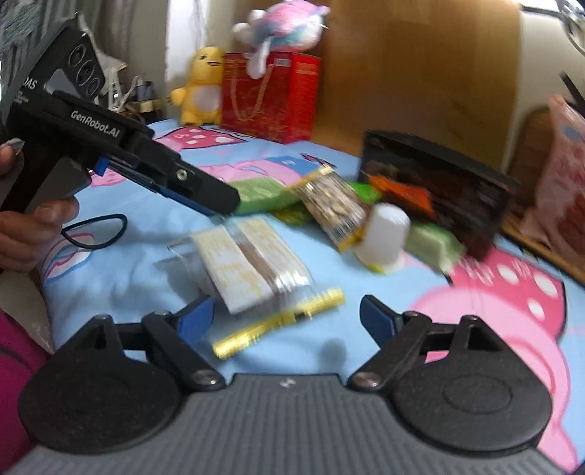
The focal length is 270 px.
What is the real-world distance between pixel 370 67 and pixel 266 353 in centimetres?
53.3

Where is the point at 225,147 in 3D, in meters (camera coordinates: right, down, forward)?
(-0.107, -0.155, 0.464)

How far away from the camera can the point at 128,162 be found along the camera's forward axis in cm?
10.7

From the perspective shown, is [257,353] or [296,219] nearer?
[257,353]

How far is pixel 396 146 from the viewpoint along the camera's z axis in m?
0.28

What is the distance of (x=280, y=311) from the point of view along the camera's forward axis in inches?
5.78

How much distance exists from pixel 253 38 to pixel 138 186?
1.277 feet

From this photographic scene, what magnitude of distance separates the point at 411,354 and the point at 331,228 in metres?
0.16

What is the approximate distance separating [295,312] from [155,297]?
0.09m

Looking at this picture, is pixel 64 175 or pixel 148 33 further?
pixel 148 33

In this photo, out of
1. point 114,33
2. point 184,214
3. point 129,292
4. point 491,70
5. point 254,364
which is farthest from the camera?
point 114,33

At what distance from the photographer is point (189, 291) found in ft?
0.55

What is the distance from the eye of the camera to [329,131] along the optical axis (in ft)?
1.87

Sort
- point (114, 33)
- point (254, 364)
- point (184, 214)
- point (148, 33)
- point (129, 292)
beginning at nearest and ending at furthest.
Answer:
point (254, 364)
point (129, 292)
point (184, 214)
point (148, 33)
point (114, 33)

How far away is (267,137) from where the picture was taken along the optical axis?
549 mm

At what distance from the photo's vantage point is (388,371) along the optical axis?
5.7cm

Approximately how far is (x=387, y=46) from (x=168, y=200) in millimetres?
471

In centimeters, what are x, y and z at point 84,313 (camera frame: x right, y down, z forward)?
(-13.1, 5.2, 13.6)

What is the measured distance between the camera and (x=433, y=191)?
0.25 m

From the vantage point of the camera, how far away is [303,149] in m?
0.50

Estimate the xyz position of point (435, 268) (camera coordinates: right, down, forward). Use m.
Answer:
(0.127, 0.029, 0.203)

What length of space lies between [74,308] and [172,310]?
74 mm
